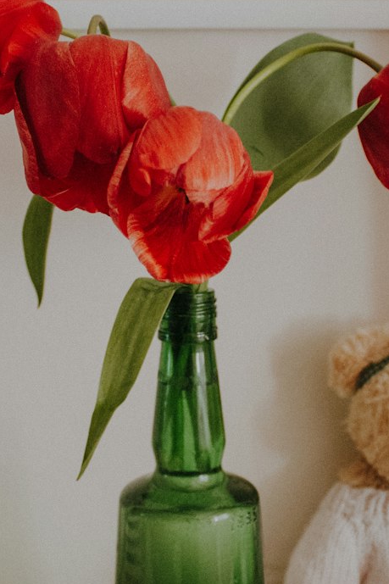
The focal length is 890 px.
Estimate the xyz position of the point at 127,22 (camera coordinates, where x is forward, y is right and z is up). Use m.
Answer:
(0.86, -0.06, 0.26)

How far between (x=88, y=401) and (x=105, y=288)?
0.39 feet

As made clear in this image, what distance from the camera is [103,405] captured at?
589mm

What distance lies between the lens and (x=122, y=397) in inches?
23.2

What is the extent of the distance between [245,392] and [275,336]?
7 centimetres

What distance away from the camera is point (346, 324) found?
3.03ft

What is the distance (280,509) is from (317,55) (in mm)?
467

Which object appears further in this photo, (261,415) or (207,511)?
(261,415)

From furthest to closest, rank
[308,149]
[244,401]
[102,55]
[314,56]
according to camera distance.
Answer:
[244,401] → [314,56] → [308,149] → [102,55]

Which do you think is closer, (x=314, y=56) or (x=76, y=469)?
(x=314, y=56)

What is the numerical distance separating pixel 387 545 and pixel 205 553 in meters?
0.24

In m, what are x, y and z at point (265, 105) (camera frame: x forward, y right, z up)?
(0.77, 0.06, 0.16)

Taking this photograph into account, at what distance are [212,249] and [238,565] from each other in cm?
27

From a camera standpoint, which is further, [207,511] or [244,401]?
[244,401]

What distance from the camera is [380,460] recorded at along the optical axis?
834 mm

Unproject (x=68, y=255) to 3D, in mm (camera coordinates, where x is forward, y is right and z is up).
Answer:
(909, -129, 37)

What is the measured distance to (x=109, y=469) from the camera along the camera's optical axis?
3.06 feet

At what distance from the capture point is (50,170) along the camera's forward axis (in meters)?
0.53

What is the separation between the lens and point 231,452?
935 mm

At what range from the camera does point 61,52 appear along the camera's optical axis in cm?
53

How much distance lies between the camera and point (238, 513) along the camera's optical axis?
2.19 feet

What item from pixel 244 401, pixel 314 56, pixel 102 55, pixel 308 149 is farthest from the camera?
pixel 244 401

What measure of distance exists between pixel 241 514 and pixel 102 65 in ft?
1.14
